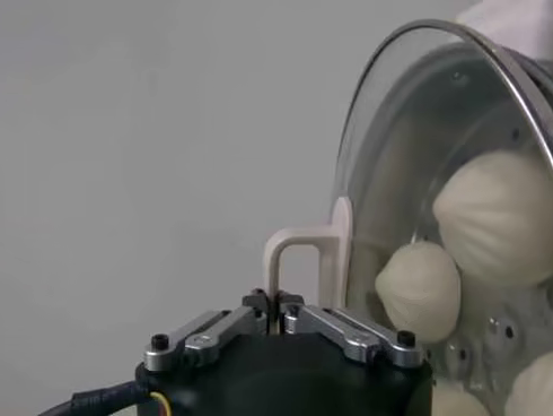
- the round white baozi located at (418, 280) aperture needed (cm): 6.2
